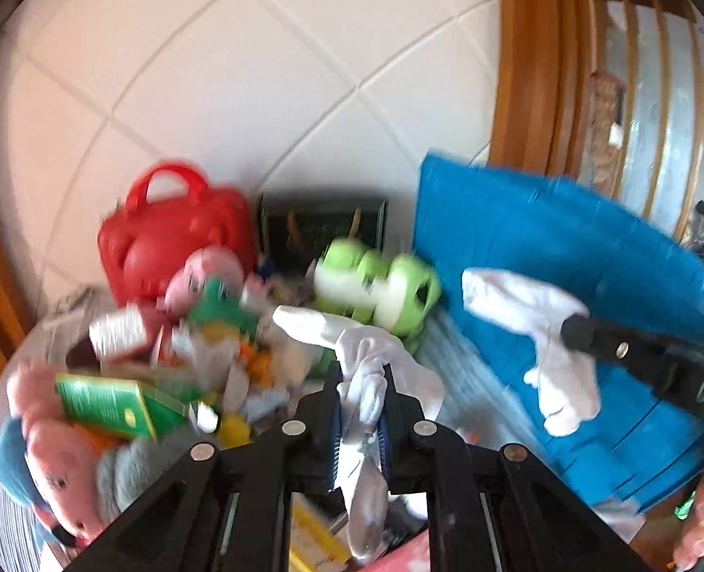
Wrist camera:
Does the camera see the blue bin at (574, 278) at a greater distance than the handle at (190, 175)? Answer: no
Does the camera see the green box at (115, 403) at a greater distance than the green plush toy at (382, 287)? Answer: no
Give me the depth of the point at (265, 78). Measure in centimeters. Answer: 53.0 centimeters
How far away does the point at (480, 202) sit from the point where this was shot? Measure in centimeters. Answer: 35.4 centimeters
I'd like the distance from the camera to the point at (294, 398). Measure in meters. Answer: 0.320 meters
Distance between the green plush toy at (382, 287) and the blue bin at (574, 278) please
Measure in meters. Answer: 0.276 meters
